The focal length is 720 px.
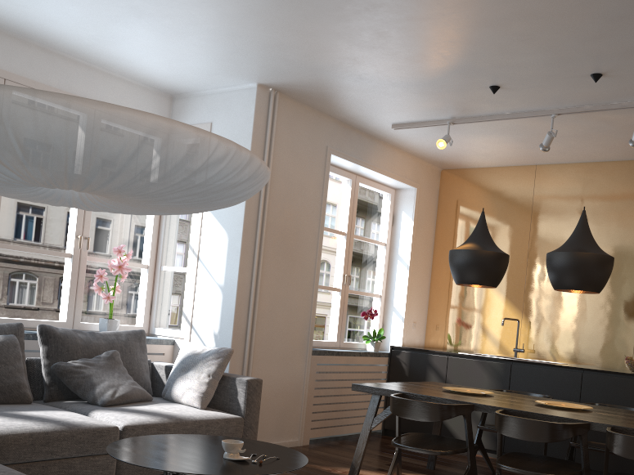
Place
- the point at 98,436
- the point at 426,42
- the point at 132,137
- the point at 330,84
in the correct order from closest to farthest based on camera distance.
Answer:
the point at 132,137 → the point at 98,436 → the point at 426,42 → the point at 330,84

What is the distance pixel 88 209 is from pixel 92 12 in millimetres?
1996

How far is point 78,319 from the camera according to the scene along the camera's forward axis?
17.9 ft

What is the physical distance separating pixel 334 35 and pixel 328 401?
3.18 m

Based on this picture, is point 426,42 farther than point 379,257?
No

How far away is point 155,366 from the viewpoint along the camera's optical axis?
207 inches

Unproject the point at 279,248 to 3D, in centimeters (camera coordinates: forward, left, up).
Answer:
(576, 30, -9)

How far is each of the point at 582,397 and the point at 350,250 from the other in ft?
8.17

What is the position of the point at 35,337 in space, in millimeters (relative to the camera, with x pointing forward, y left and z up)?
(4841, 1857, -663)

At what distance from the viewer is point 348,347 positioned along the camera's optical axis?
6.89 metres

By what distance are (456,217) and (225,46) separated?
11.6 feet

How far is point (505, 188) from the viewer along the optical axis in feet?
23.8

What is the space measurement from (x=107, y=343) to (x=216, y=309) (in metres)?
0.91

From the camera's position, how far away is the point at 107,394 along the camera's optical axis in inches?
173

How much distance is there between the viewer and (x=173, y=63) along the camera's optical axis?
534 centimetres

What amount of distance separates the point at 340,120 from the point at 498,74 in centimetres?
180

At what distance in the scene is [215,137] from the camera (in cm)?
236

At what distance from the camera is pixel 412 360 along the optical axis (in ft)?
22.4

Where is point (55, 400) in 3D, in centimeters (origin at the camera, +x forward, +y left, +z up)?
(447, 161, -100)

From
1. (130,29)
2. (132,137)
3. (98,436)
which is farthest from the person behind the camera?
(130,29)

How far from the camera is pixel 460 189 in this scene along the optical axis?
7574mm

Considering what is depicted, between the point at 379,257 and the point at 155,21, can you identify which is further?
the point at 379,257

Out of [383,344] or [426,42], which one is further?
[383,344]
